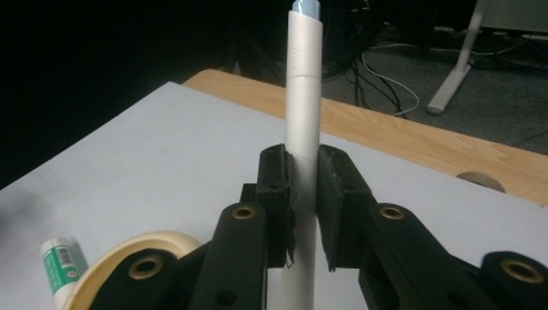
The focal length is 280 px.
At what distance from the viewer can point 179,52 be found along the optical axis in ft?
2.506

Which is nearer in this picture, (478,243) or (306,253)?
(306,253)

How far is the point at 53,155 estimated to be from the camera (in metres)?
0.512

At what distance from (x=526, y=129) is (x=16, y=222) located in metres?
1.577

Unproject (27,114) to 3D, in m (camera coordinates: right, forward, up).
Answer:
(-0.418, 0.475, 0.069)

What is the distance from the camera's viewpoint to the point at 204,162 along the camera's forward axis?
15.33 inches

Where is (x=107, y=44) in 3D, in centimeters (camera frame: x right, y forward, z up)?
(-33.2, 55.9, 22.1)

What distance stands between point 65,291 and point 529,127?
60.58 inches

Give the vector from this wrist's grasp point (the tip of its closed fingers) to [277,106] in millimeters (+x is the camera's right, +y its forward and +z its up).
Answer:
(-3, 375, 90)

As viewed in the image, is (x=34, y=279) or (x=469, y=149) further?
(x=469, y=149)

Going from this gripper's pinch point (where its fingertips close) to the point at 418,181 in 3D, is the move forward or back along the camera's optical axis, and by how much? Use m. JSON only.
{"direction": "forward", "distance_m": 0.198}

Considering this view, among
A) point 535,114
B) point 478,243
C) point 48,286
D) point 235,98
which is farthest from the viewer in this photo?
point 535,114

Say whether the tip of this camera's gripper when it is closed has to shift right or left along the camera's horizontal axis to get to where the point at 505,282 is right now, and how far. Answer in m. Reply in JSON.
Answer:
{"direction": "right", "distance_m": 0.035}

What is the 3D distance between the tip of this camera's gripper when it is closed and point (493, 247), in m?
0.244

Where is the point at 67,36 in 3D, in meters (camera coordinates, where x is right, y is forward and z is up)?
(-0.366, 0.496, 0.210)

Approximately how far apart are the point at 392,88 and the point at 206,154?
1.343 m

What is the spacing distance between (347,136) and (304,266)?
333 millimetres

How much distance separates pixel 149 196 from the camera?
1.182 ft

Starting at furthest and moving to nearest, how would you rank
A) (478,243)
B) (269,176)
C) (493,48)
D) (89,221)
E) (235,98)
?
(493,48)
(235,98)
(89,221)
(478,243)
(269,176)

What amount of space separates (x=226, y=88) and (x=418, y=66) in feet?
4.643

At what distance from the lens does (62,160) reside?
449mm

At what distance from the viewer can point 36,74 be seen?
47.1cm

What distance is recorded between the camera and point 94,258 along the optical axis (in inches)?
12.17

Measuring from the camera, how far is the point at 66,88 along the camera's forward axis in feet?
1.675

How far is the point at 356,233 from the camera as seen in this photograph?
0.076 metres

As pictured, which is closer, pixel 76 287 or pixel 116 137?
pixel 76 287

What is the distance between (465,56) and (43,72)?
1.627 m
